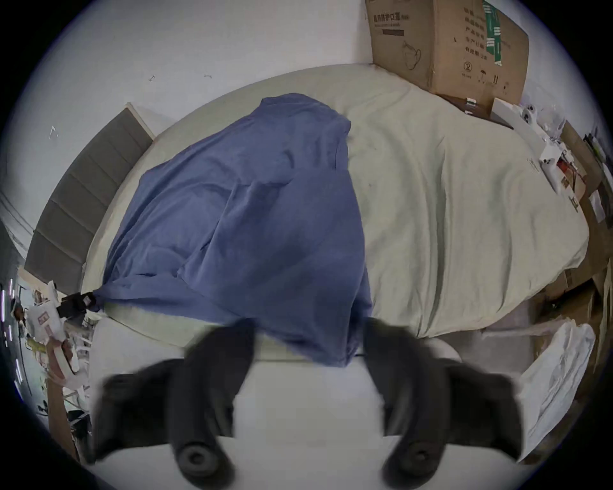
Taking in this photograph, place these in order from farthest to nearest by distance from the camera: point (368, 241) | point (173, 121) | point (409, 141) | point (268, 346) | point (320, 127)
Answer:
point (173, 121)
point (320, 127)
point (409, 141)
point (368, 241)
point (268, 346)

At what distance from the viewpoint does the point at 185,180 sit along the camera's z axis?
314mm

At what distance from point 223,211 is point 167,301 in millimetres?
149

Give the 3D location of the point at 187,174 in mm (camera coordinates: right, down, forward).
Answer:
(-260, -154, 322)

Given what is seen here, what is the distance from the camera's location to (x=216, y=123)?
0.457m

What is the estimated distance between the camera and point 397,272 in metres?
0.160

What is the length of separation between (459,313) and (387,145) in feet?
0.826

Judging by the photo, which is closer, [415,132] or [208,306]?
[208,306]

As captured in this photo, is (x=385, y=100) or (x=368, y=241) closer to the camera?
(x=368, y=241)

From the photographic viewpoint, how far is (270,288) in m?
0.190

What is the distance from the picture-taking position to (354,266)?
17.9 centimetres

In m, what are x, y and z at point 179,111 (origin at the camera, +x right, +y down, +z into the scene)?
(-0.815, -0.863, 0.758)

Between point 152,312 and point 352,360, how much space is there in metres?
0.286

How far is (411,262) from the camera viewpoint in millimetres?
160

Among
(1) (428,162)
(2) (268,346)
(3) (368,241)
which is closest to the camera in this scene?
(2) (268,346)

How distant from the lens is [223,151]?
12.54 inches

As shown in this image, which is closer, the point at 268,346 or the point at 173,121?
the point at 268,346

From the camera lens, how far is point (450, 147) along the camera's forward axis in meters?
0.218

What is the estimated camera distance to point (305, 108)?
0.312 meters

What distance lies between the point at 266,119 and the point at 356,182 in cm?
27.2

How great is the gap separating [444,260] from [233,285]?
23.0 centimetres

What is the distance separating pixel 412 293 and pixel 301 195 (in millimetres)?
162

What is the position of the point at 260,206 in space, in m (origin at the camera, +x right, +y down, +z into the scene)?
(-0.057, -0.048, 0.215)
